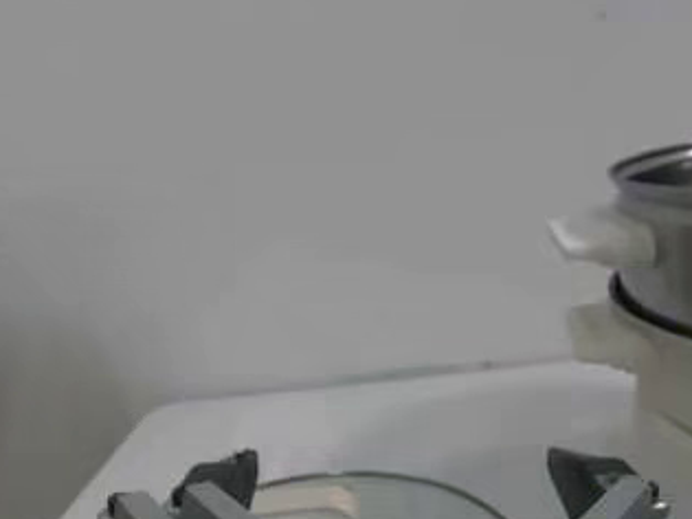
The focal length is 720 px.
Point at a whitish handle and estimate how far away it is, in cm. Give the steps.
Location: (603, 236)
Edges: (558, 247), (651, 232)
Span in pixels = √((651 - 558)² + (247 - 232)²) = 94 px
True span ≈ 4.7 cm
Distance from the camera = focal length × true span / span in pixels = 720 × 4.7 / 94 = 36.0 cm
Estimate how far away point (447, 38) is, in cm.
66.6
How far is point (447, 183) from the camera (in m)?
0.701
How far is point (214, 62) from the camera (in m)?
0.684
